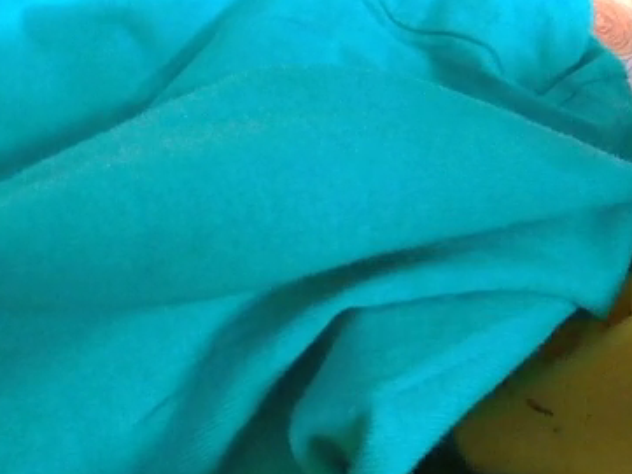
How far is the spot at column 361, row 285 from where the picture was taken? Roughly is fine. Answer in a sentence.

That's 10 cm.

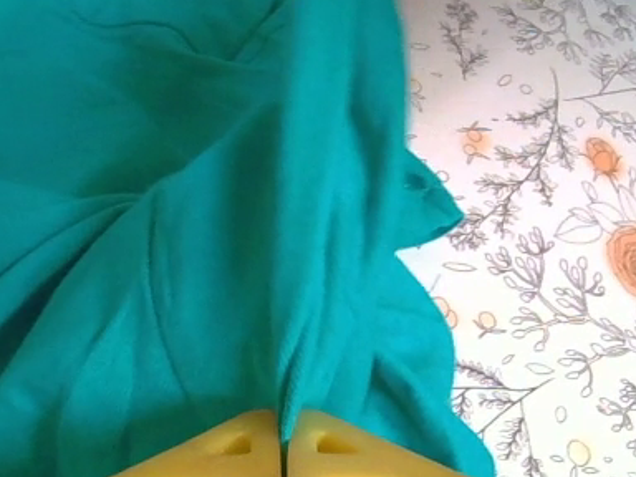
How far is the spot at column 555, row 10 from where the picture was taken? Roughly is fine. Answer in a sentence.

That's 36 cm.

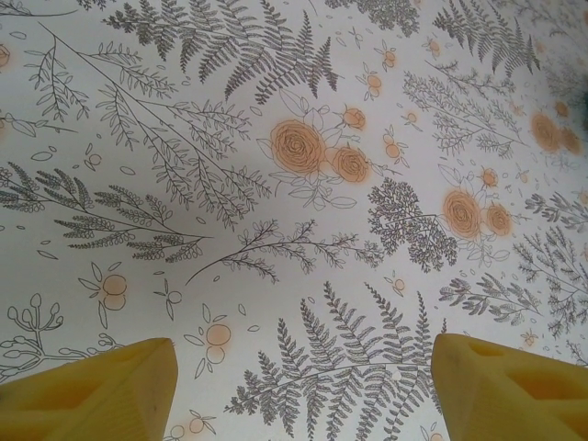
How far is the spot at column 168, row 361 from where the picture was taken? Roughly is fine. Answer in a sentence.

That's 9 cm.

